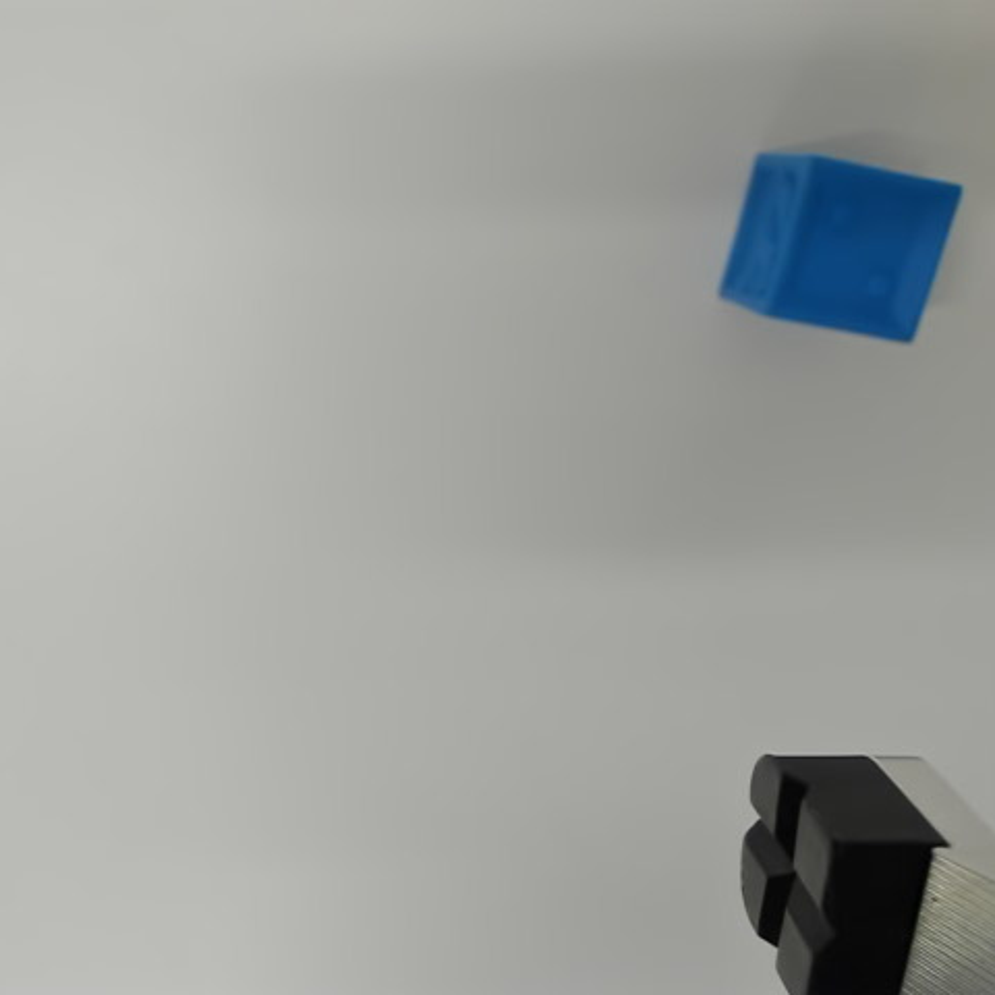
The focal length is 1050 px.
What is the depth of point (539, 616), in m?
0.455
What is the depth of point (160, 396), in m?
0.427
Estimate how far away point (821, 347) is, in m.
0.418
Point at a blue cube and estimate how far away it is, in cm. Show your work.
Location: (840, 245)
Endpoints: (739, 223), (938, 267)
Apparent size = √((938 − 739)² + (267 − 223)²) = 204 px
Real size ≈ 6.9 cm
Depth = focal length × real size ÷ apparent size = 1050 × 6.9 ÷ 204 = 35.5 cm
